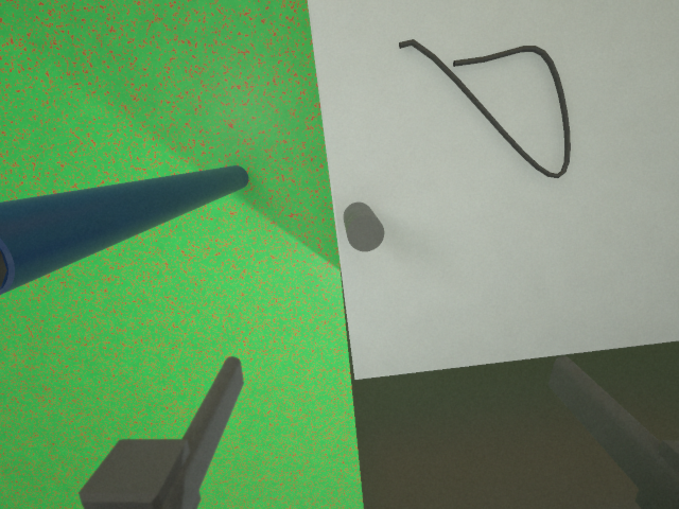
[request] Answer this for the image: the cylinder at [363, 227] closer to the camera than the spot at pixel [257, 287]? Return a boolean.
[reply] true
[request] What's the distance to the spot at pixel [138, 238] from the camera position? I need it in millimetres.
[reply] 1210 millimetres from the camera.
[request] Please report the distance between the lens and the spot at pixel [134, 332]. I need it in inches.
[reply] I'd say 53.3 inches.
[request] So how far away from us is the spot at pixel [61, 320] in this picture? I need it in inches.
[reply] I'd estimate 52.0 inches.
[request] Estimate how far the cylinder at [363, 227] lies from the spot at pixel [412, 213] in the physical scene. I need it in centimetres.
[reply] 8.8 centimetres
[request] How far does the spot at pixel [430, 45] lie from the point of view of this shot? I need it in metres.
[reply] Maybe 0.258 metres.
